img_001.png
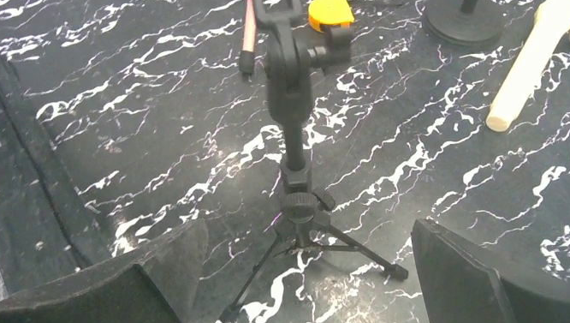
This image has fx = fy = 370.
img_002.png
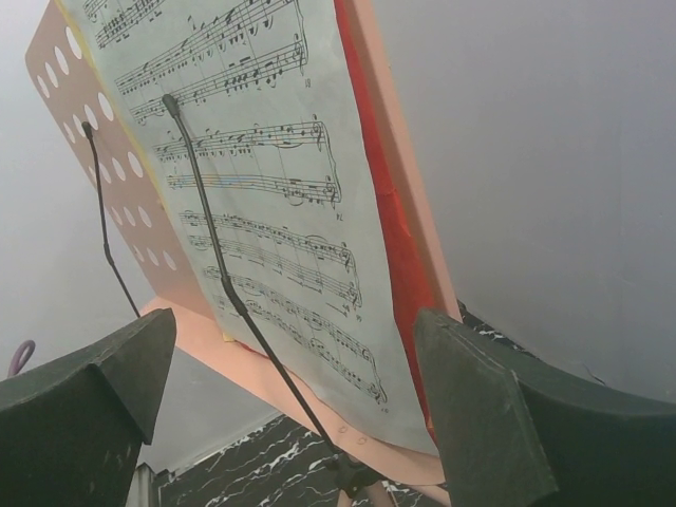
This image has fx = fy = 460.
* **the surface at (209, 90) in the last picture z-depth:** 7.7 in
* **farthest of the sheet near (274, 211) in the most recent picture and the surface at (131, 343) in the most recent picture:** The sheet near (274, 211) in the most recent picture
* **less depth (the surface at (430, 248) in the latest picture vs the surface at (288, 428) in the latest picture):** The surface at (430, 248) in the latest picture
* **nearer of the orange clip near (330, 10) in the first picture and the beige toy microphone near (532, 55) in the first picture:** The beige toy microphone
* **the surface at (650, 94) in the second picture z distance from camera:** 17.4 in
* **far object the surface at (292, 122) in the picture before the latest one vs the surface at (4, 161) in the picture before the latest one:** The surface at (4, 161) in the picture before the latest one
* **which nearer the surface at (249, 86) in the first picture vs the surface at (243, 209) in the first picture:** The surface at (243, 209) in the first picture
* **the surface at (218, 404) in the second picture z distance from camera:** 35.5 in
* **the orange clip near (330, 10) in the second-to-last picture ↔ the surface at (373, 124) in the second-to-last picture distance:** 7.2 in
